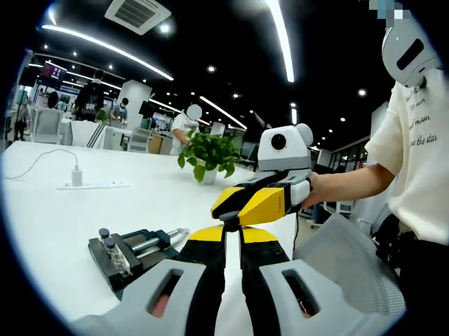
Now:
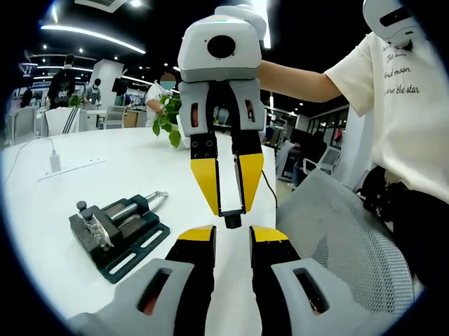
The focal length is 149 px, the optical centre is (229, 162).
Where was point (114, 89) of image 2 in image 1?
[140, 112]
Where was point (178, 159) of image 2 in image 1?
[201, 195]
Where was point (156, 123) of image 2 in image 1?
[182, 156]
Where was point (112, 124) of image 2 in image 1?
[136, 146]
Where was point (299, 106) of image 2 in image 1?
[321, 141]
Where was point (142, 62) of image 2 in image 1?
[169, 89]
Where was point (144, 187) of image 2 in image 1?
[167, 221]
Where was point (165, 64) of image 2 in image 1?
[192, 93]
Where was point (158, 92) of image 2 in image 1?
[184, 122]
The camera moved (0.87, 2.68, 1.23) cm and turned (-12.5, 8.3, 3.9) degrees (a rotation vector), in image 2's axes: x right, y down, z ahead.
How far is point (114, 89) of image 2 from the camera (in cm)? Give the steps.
Match in image 1: (140, 112)
Lens distortion: too large to triangulate
Depth ≈ 258.5 cm
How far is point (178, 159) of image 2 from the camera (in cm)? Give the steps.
Match in image 1: (201, 195)
Lens distortion: small
Without the rotation = (201, 195) rotated by (12.5, -8.3, -3.9) degrees = (180, 165)
Parallax in y = 165 − 159 = 6 px, too small to triangulate
Depth ≈ 59.4 cm
